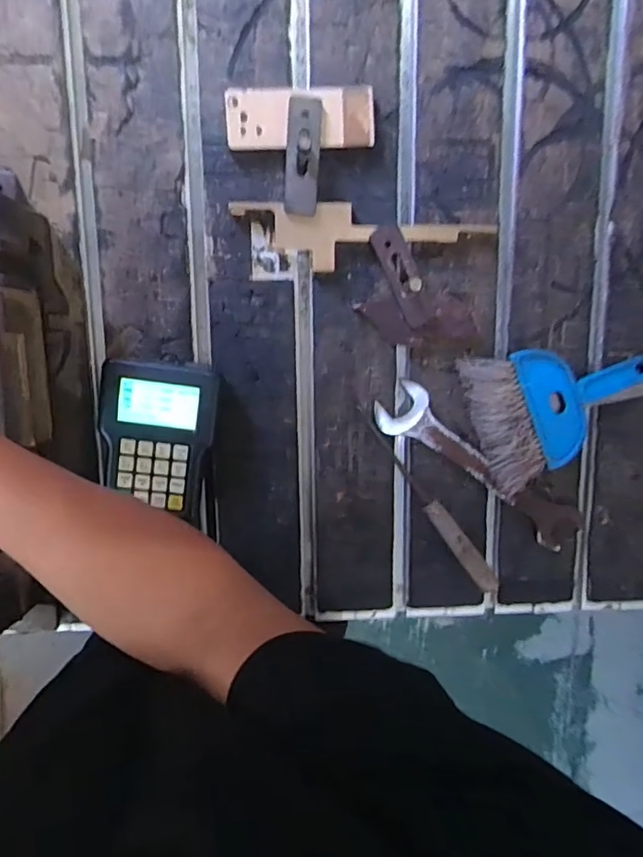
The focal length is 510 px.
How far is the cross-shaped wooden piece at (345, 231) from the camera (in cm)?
48.4
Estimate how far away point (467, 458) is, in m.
0.52
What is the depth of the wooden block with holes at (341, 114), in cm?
46.8
